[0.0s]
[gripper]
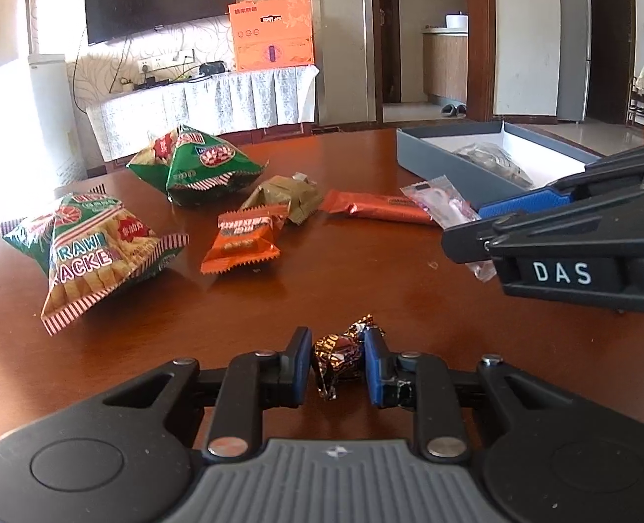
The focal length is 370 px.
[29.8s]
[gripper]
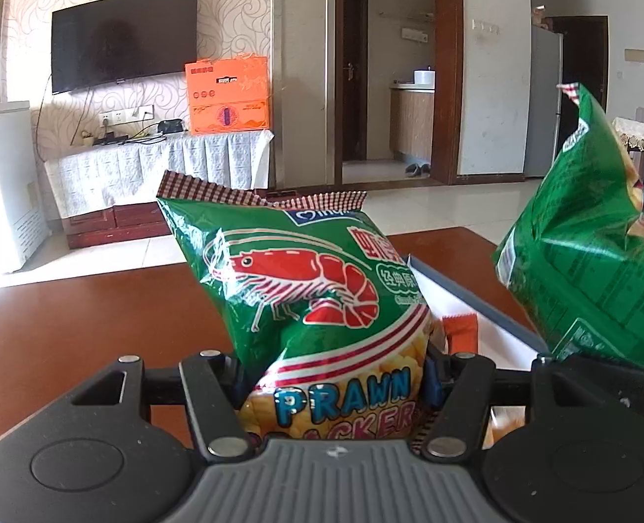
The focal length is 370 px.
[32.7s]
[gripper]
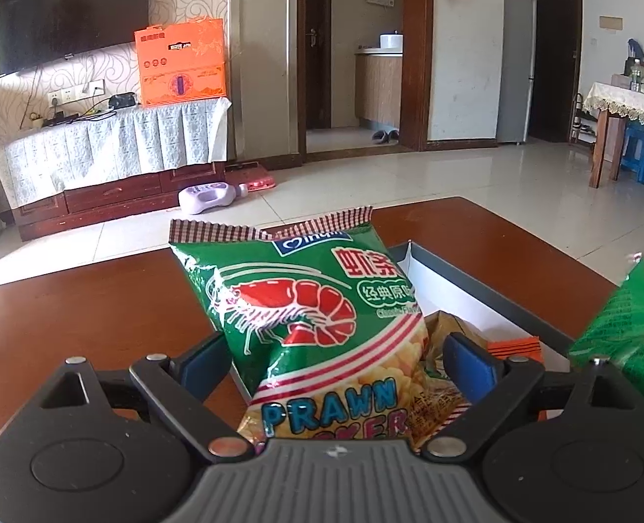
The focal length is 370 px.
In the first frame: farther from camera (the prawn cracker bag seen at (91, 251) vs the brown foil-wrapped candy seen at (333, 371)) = prawn cracker bag
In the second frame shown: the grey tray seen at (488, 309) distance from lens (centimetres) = 29.6
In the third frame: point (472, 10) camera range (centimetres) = 222.1
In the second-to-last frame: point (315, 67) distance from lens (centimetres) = 208.5
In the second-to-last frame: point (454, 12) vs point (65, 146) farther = point (454, 12)
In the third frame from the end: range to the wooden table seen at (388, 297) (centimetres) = 21.6
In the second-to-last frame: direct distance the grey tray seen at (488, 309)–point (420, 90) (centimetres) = 331.2
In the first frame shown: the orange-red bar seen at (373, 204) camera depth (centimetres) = 29.6
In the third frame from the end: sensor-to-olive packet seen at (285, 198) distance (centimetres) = 29.2
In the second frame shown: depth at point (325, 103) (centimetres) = 220.2
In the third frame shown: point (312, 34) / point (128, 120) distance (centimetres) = 238.9
